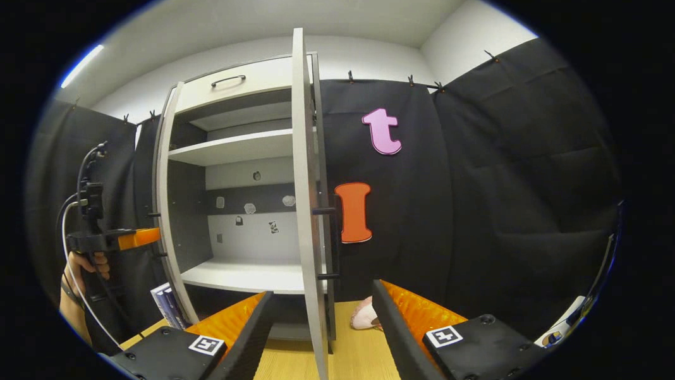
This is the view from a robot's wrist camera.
Query: Estimate depth: the cabinet at (230, 181). No need to be exact. Tell me briefly.
Result: The cabinet at (230, 181) is at a depth of 0.65 m.
Query: Tell me the distance from the viewpoint to point (422, 179). No need to be exact. Use a full sentence.
Result: The estimated depth of point (422, 179) from the camera is 0.77 m.
Query: From point (422, 179), how far is the cabinet at (230, 181)? No need to be exact. Use a full sentence.
Result: Point (422, 179) and the cabinet at (230, 181) sit about 0.73 m from each other.
Query: How much farther than point (236, 217) is point (404, 104) from the camera? No need to be exact. Use a full sentence.
Result: The front-to-back separation from point (236, 217) back to point (404, 104) is 0.17 m.
Query: I'm trying to figure out if point (482, 246) or point (427, 169) is closer to the camera. Which? Use a full sentence.
Result: The nearer to the camera, of point (482, 246) and point (427, 169), is point (482, 246).
Query: Give me the range from the camera to point (357, 163). No need to be exact. Use a full sentence.
Result: Seen from the camera, point (357, 163) lies at a depth of 0.78 m.
Query: From where this photo was taken, how far away is point (325, 131)? No need to be exact. Use a full sentence.
Result: From the look of it, point (325, 131) is 0.78 m from the camera.
Query: I'm wondering how far point (482, 246) is from point (427, 169). No need to be exact. Use a full sentence.
Result: In the real scene, point (427, 169) and point (482, 246) are separated by 0.41 m, point to point.
